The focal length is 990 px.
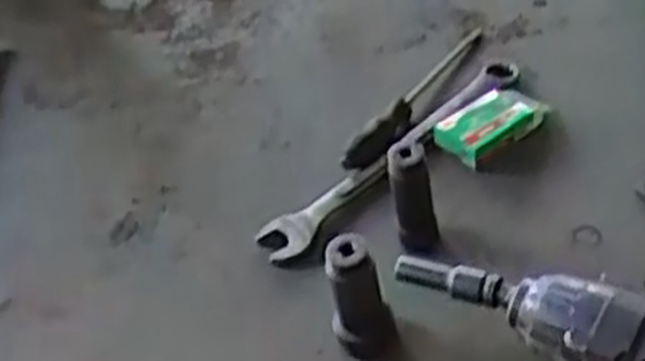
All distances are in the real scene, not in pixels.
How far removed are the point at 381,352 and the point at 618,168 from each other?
1.274 feet

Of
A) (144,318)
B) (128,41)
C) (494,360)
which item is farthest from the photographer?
(128,41)

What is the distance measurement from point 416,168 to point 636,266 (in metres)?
0.244

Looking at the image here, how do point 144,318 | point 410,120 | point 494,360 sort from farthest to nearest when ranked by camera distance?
point 410,120
point 144,318
point 494,360

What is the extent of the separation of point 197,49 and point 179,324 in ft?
1.503

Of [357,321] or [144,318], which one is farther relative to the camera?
[144,318]

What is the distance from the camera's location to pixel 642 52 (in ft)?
4.008

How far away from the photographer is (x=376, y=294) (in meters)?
0.932

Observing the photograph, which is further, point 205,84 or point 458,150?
point 205,84

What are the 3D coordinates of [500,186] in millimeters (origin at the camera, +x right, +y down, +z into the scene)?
(203, 7, 1112)

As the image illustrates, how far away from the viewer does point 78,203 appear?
1148mm

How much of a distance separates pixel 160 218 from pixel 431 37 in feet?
1.575

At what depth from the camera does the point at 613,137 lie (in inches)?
45.28

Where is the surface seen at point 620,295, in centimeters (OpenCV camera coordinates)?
(19.3, 7.5, 63.0)

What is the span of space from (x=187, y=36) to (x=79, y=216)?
0.324 metres

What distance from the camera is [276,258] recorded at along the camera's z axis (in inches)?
40.91

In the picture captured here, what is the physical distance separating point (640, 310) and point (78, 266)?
65.7 cm

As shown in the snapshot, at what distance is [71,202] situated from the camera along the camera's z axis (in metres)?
1.148

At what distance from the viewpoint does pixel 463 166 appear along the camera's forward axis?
1117 millimetres

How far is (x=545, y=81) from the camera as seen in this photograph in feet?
3.936

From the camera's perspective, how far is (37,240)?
3.618 feet

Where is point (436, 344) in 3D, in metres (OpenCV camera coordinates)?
(0.109, 0.157, 0.946)
